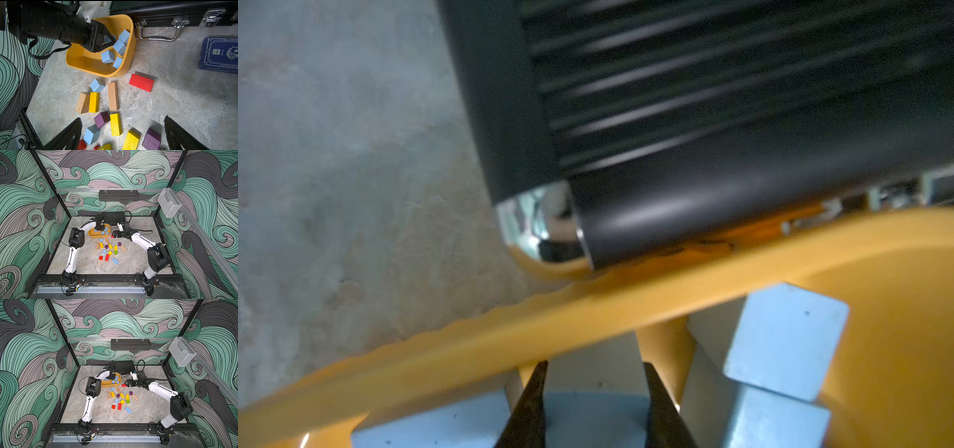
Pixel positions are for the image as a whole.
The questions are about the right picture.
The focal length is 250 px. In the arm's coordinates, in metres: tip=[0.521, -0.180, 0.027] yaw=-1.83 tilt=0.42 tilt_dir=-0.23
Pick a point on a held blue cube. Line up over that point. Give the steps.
Held blue cube: at (595, 419)
Where the gripper would land: (592, 355)
Offset right in the picture ≈ 0.002 m
Offset up in the picture ≈ 0.010 m, ignoring height (the point only appears below the landing spot because of the viewpoint)
Picture right, in the arm's axes = (cos(yaw), sin(yaw)) = (cos(-1.83), sin(-1.83)) = (-0.256, -0.967)
Picture up, in the arm's axes = (-sin(yaw), cos(yaw)) = (0.967, -0.256)
Move = offset right × picture right + offset up × picture up = 0.002 × (-0.256, -0.967) + 0.010 × (0.967, -0.256) = (0.009, -0.004) m
New position = tip + move = (0.521, -0.180) + (0.009, -0.004) = (0.530, -0.184) m
Length of the move = √(0.009² + (-0.004)²) = 0.010 m
Lined up already (within 0.02 m)? 0.010 < 0.02, so yes
